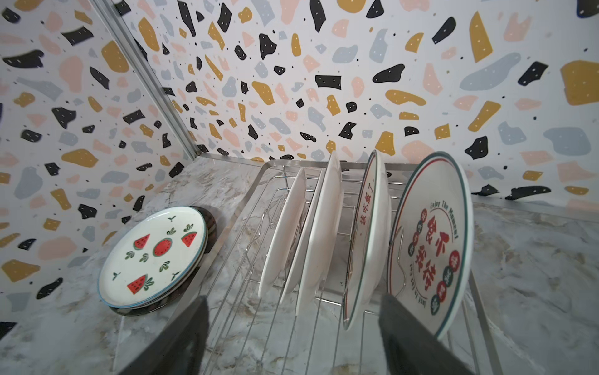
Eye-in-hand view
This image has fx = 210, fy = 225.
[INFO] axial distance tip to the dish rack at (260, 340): 119 mm
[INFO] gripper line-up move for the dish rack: left 48 mm; down 241 mm
